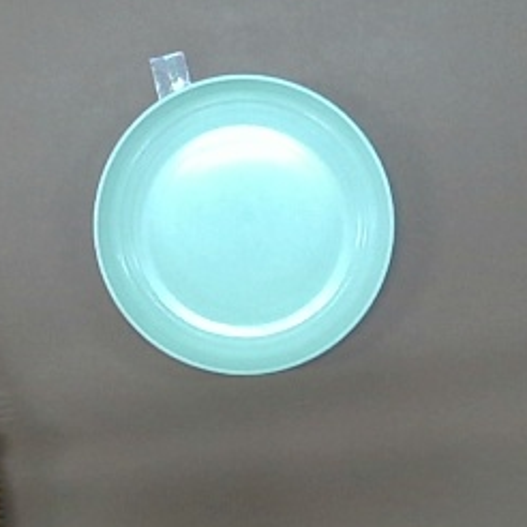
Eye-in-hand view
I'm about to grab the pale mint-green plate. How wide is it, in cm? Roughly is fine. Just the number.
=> 20
